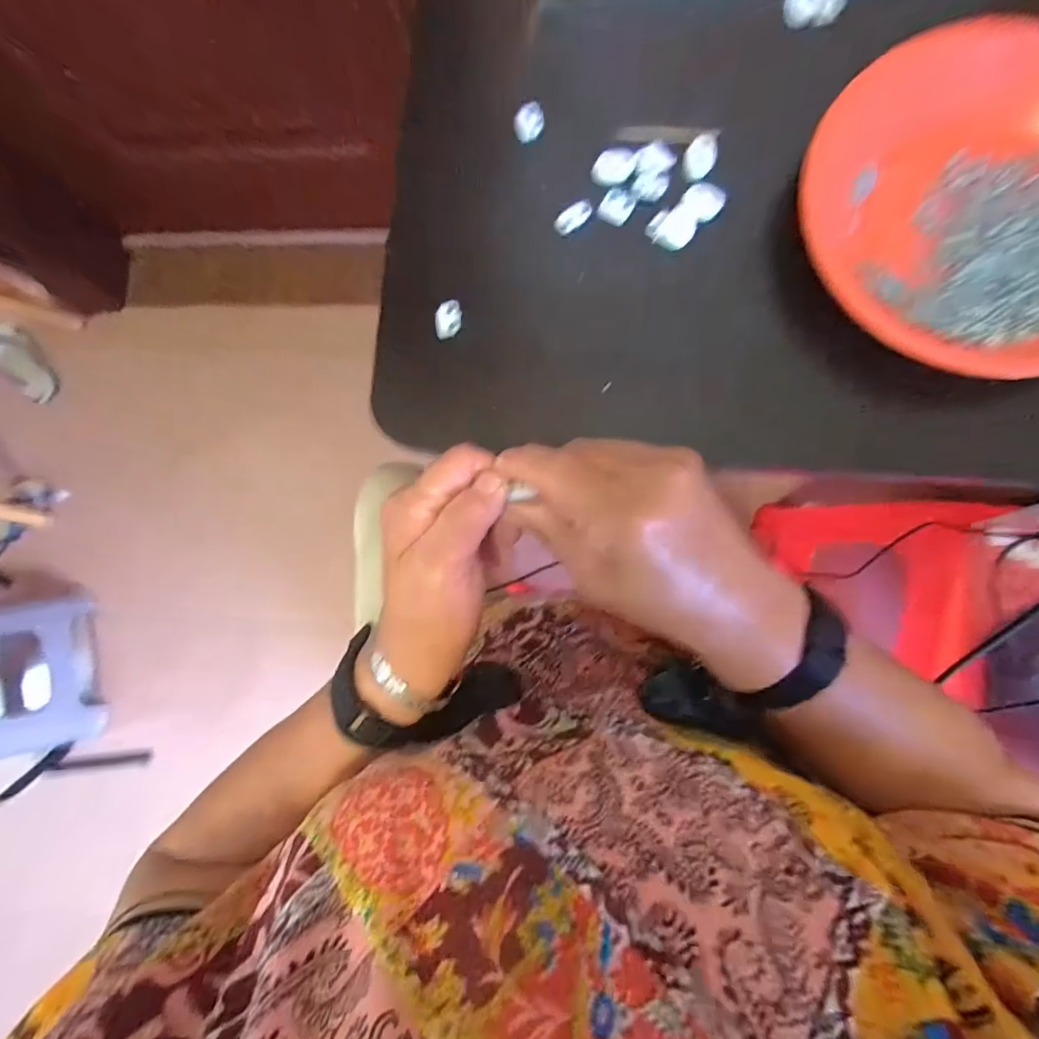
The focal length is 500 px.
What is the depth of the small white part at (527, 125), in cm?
31.3
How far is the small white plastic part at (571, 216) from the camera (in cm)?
30.4
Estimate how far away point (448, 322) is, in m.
0.302
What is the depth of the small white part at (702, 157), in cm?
29.8
